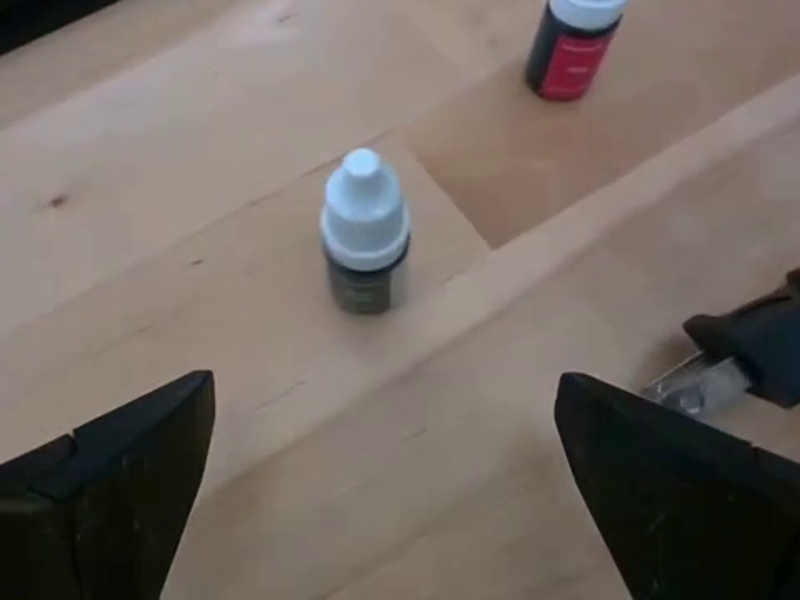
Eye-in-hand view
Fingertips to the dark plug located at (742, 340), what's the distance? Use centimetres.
6.9 centimetres.
